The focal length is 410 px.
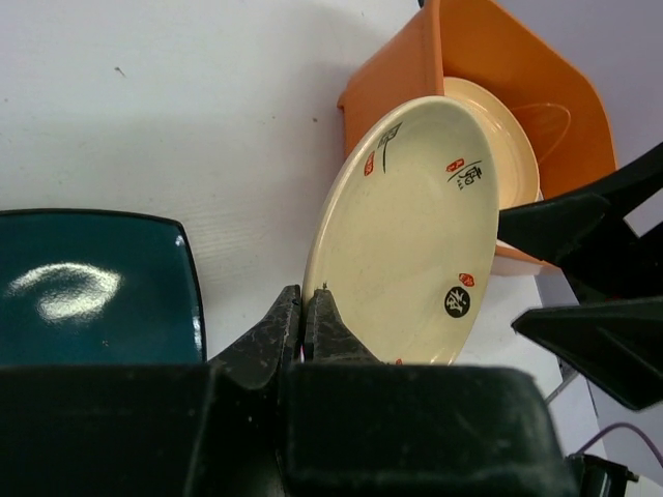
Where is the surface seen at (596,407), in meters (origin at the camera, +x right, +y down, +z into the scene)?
(0.507, 0.289, 0.749)

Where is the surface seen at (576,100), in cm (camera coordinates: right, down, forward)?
(36.1, -21.6, 57.4)

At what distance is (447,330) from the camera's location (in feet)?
0.763

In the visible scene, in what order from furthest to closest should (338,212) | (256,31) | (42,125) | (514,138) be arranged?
(514,138)
(256,31)
(42,125)
(338,212)

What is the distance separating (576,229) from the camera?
260 millimetres

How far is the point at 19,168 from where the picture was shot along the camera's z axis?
0.967 feet

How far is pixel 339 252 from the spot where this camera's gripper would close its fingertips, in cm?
2.4

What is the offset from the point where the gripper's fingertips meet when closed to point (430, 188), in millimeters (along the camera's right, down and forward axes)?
(59, -49, 56)

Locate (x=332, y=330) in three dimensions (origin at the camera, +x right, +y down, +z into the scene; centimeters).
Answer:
(0.2, 1.9, 10.1)

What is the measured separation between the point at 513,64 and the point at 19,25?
1.717 ft

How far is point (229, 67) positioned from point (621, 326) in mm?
396

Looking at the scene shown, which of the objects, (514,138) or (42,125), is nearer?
(42,125)

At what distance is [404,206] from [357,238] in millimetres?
37

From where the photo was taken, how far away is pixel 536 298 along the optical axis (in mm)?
696

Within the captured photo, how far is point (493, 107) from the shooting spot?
1.774 feet

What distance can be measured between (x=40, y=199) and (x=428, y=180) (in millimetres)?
280

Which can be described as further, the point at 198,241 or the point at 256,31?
the point at 256,31

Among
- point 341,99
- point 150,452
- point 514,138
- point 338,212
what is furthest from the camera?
point 514,138

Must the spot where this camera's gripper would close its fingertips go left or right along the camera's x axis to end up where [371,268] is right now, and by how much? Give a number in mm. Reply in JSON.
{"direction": "right", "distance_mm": 27}

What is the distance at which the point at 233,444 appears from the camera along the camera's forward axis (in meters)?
0.050

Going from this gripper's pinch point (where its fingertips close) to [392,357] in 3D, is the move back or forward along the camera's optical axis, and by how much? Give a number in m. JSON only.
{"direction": "forward", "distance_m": 0.061}

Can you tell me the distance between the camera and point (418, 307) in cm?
22.4

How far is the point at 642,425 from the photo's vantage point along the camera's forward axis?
0.697 meters

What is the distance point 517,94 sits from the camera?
573 millimetres

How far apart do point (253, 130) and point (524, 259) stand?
293 millimetres

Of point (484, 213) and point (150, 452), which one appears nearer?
point (150, 452)

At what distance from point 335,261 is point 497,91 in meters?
0.524
